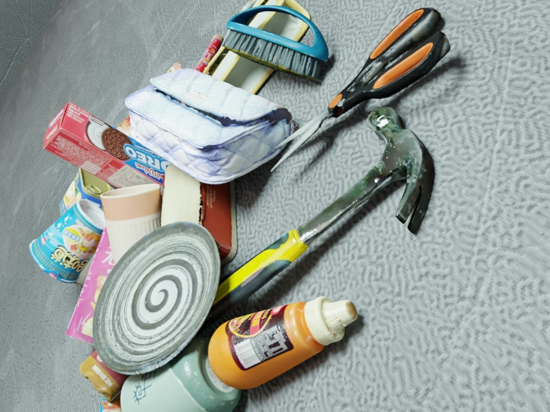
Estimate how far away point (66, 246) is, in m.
0.895
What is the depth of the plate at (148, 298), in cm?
63.9
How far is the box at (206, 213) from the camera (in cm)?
75.9
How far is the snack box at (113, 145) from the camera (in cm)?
86.1
